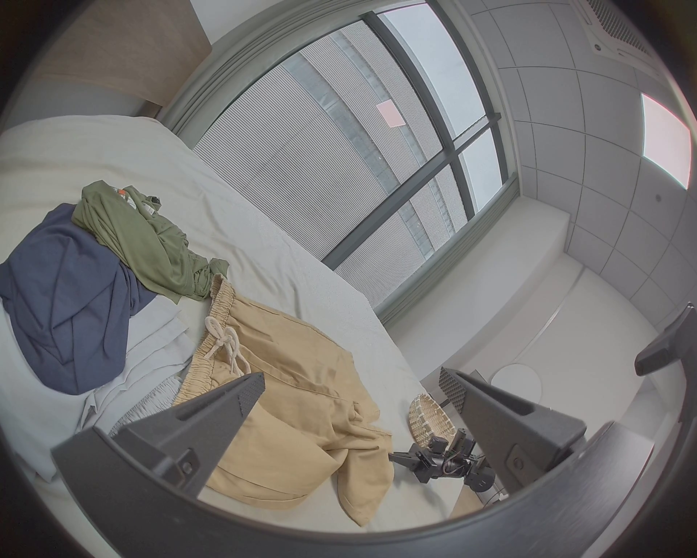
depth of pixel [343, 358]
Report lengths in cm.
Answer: 54.9
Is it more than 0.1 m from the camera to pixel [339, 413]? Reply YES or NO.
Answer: YES.
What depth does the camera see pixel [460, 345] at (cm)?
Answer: 168.5
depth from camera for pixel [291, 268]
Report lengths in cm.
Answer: 77.1
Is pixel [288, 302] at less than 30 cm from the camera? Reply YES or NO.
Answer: NO.
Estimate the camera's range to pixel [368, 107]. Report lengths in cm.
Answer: 113.9
